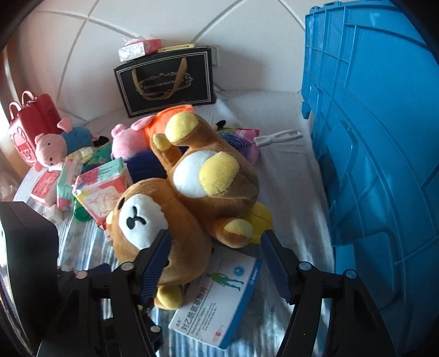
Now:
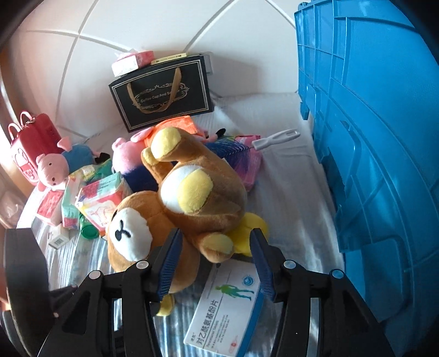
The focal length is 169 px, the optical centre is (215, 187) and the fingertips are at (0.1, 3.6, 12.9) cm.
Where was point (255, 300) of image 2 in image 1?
[244, 290]
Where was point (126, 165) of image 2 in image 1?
[126, 154]
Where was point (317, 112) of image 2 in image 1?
[318, 112]
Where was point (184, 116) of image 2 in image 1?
[186, 106]
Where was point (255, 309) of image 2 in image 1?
[242, 300]
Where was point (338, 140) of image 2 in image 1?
[336, 139]
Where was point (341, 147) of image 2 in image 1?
[339, 145]
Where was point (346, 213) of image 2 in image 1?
[340, 208]
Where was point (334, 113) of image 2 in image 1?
[334, 113]
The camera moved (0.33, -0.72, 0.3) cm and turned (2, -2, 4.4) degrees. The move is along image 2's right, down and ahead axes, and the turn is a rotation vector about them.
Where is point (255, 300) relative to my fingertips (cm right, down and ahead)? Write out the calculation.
Match in image 1: (244, 290)
Lens distortion: too large to triangulate
Estimated depth ≈ 15.3 cm
Right of the camera ≈ 4.4 cm
Down from the camera ≈ 12.4 cm
Offset = (right, down, depth) − fingertips = (4.4, 12.4, 15.3) − (0.1, 3.6, 12.9) = (4.3, 8.8, 2.4) cm
Is that point where the fingertips would close? no
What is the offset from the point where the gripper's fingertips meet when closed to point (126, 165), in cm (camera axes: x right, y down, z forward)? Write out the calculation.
Match in image 1: (126, 154)
Lens distortion: too large to triangulate
Estimated depth ≈ 24.2 cm
Right of the camera ≈ -14.2 cm
Down from the camera ≈ -3.5 cm
Offset = (right, down, depth) − fingertips = (-14.2, -3.5, 24.2) − (0.1, 3.6, 12.9) = (-14.3, -7.1, 11.3) cm
Is that point where the fingertips would close? no
